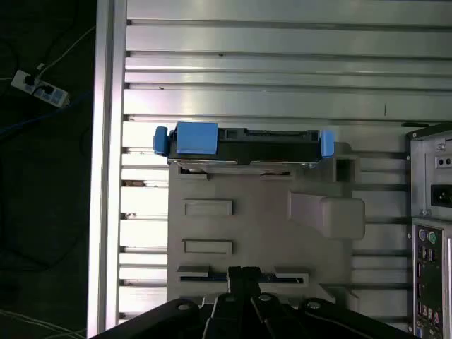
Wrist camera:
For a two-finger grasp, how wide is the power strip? About 7.3 cm.
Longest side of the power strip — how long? About 24.0 cm.
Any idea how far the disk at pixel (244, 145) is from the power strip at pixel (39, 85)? About 128.5 cm.
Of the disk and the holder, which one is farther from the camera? The holder.
